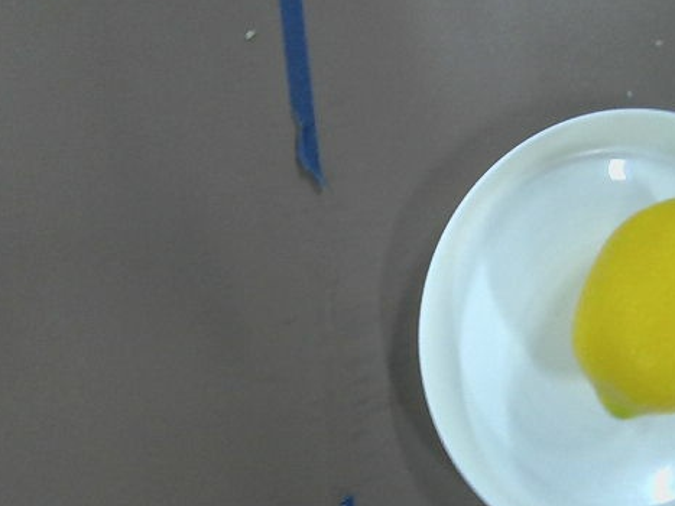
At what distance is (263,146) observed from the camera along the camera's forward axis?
29.6 centimetres

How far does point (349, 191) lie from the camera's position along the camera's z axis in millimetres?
294

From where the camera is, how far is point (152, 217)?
0.292 metres

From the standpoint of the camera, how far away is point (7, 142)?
0.963 feet

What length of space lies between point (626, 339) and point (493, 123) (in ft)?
0.362

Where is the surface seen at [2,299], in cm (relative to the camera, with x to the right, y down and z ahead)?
(-13.9, 2.0, 28.8)

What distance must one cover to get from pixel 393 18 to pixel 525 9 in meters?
0.060

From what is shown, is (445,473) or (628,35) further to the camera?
(628,35)

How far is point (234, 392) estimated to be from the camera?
0.286m

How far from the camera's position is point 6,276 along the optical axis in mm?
289

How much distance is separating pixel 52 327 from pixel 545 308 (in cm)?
20.9

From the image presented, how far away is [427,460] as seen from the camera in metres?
0.285

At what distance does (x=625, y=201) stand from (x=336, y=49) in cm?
14.4

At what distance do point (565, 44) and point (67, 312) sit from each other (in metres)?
0.247

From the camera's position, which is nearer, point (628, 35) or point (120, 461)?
point (120, 461)

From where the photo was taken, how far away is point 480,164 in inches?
11.68

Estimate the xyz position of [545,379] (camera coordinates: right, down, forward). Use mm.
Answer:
(90, 55, 283)

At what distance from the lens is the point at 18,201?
29.2 cm

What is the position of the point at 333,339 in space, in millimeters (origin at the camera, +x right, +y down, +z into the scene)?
(-2, 37, 289)

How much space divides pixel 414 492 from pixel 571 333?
0.317 ft
